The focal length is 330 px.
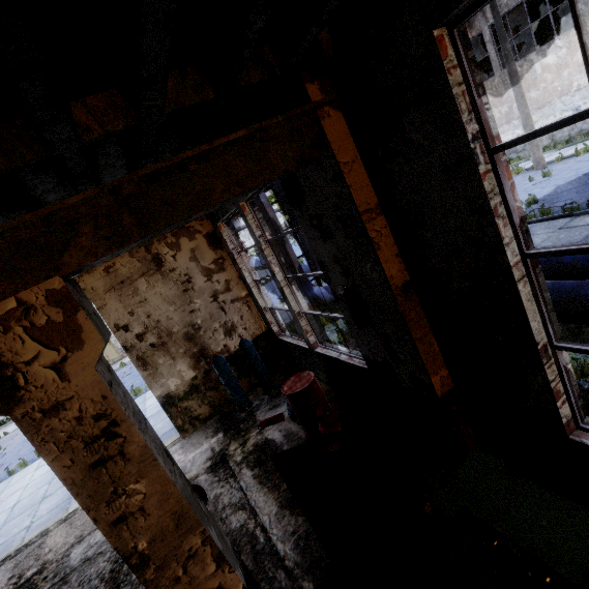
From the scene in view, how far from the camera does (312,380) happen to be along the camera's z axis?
18.2ft

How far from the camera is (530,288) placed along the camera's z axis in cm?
253

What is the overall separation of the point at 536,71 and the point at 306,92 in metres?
23.7

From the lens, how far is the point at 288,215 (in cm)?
1141

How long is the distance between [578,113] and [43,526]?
36.3 ft

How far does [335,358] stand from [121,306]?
16.1ft

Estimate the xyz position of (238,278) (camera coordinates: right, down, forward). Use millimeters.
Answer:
(-1465, -390, 8454)

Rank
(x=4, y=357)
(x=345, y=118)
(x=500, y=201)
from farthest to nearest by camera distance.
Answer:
(x=345, y=118), (x=500, y=201), (x=4, y=357)

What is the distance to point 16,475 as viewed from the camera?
36.8 feet

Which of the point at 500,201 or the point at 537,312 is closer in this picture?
the point at 500,201

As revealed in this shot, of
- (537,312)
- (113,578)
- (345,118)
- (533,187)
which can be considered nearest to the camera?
(537,312)

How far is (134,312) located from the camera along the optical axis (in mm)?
7409

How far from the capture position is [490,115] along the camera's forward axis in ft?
7.59

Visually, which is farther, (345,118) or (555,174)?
(555,174)

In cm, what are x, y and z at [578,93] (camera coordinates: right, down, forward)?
(1488, -1057, 1845)

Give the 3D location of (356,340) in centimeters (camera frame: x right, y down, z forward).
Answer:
(90, 68, 495)

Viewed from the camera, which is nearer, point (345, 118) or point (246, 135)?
point (246, 135)

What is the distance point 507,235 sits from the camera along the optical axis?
2412 millimetres

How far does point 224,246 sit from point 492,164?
6716 millimetres

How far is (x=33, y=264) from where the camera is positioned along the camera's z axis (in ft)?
6.95

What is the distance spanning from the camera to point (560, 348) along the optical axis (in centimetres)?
258

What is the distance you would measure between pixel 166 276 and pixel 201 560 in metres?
6.20

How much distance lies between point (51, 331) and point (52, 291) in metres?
0.26
